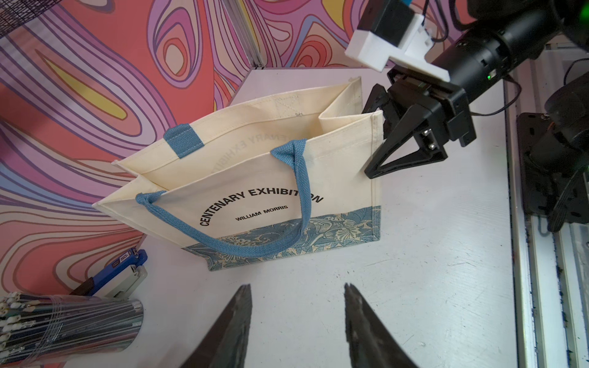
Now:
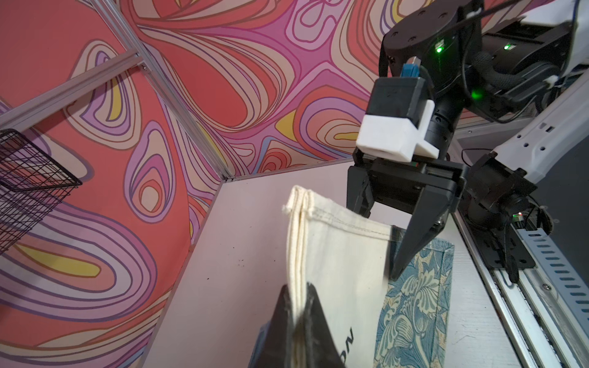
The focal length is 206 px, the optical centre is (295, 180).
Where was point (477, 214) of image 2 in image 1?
[543, 152]
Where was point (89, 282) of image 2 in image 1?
[118, 123]
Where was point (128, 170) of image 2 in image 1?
[152, 16]
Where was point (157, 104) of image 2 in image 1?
out of view
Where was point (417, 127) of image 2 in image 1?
moved
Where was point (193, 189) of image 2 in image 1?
[220, 66]
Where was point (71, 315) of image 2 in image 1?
[103, 146]
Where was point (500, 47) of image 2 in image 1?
out of view
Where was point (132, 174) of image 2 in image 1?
[156, 24]
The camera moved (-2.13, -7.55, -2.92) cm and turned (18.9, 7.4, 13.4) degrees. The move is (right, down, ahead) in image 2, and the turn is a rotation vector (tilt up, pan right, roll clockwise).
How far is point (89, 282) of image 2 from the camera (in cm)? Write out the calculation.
In image 1: (118, 123)
Lens distortion: small, but non-square pixels can throw off triangulation
Depth ≈ 43.5 cm
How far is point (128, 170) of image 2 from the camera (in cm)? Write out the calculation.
In image 1: (152, 16)
Lens distortion: small, but non-square pixels can throw off triangulation
Depth ≈ 53.6 cm
